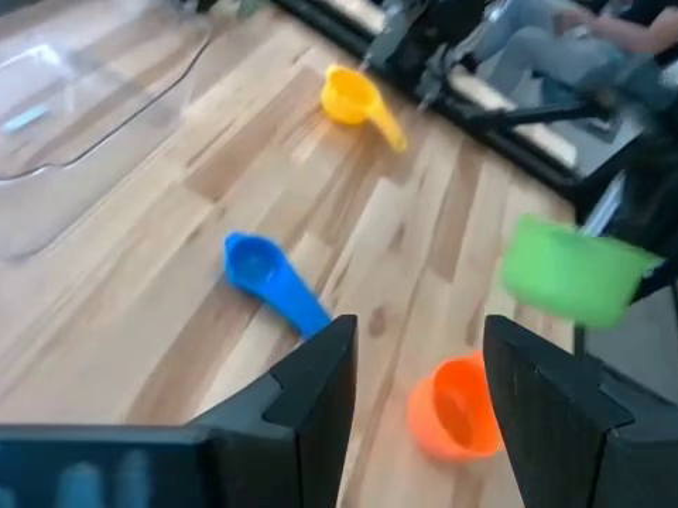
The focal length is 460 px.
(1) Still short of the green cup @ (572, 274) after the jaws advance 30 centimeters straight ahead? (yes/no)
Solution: no
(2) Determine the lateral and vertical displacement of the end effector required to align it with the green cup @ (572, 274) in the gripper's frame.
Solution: 9.3 centimeters to the right, 4.0 centimeters down
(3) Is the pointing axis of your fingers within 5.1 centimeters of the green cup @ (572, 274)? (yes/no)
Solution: no
